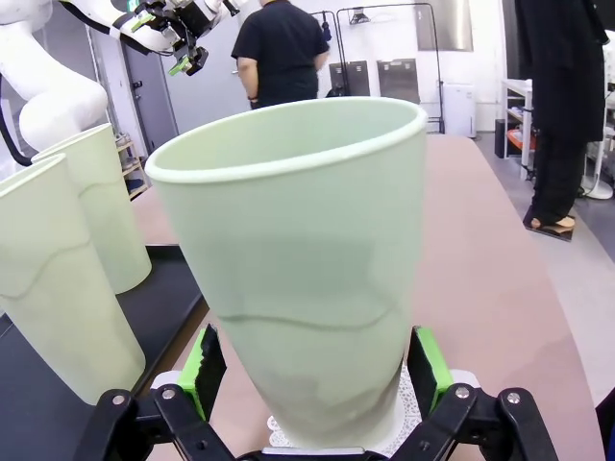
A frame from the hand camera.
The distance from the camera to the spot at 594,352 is 990 millimetres.
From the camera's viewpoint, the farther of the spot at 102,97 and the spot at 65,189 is the spot at 102,97.
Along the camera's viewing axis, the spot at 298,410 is 111 millimetres out.
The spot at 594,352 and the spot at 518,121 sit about 2133 millimetres from each other.
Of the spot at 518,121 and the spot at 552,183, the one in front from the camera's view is the spot at 552,183.
